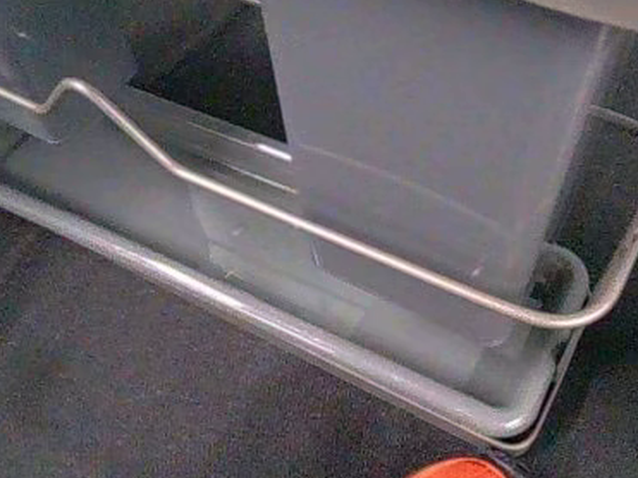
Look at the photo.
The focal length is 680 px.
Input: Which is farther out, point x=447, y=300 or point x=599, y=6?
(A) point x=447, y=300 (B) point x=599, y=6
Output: (A)
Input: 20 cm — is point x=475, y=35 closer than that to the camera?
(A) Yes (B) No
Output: (A)
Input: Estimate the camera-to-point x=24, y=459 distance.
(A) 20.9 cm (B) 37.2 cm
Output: (A)
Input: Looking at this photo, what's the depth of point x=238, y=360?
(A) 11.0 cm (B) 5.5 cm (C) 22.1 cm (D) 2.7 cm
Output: (C)
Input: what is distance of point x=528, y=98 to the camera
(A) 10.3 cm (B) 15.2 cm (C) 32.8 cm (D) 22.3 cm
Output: (A)
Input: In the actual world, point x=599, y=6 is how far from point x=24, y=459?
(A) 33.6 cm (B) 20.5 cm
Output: (B)
